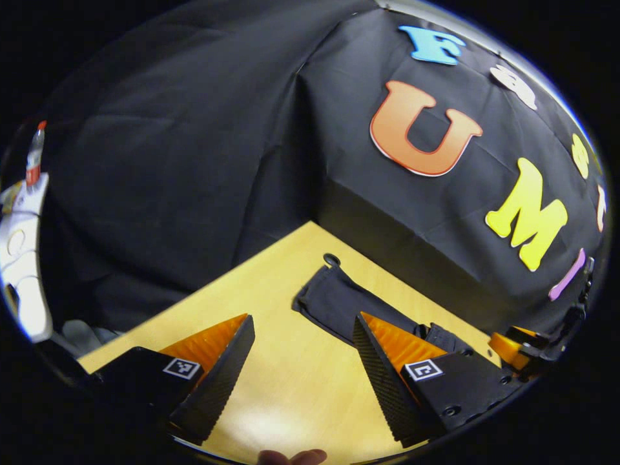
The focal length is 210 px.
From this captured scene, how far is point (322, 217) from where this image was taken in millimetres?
697

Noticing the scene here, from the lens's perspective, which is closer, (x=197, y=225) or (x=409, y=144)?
(x=409, y=144)

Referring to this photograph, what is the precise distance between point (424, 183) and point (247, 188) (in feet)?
1.824

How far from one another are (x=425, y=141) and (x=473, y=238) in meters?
0.351

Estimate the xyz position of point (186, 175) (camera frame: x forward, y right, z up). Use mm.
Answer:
(506, -360, 188)

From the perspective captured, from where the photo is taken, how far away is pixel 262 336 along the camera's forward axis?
1.066 ft

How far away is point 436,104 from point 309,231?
632 millimetres

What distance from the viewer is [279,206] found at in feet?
2.388

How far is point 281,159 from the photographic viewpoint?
64.2 centimetres

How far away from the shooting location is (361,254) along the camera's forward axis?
0.693 metres

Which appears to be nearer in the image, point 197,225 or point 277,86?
point 277,86

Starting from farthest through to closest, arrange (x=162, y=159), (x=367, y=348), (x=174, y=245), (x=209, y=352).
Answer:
(x=174, y=245), (x=162, y=159), (x=367, y=348), (x=209, y=352)

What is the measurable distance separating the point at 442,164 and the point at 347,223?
0.369 metres

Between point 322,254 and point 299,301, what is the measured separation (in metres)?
0.215

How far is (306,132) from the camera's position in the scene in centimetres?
57.6

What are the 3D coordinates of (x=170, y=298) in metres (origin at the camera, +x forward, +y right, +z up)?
(0.646, -0.551, -0.291)

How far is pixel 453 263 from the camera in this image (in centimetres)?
51.9

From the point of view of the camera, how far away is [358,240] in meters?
0.669

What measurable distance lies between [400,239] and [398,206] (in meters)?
0.115

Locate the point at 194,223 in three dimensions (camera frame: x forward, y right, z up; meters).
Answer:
(0.617, -0.386, 0.035)

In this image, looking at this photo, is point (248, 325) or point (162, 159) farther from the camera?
point (162, 159)

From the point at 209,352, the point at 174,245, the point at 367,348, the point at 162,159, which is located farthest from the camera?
the point at 174,245

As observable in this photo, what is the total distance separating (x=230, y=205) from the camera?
0.661 meters
